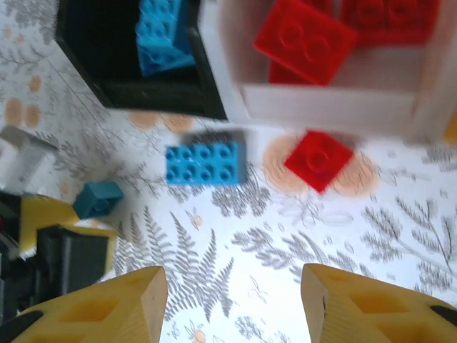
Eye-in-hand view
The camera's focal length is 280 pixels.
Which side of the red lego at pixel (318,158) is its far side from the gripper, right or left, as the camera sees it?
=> right
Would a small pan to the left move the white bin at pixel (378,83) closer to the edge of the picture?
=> yes
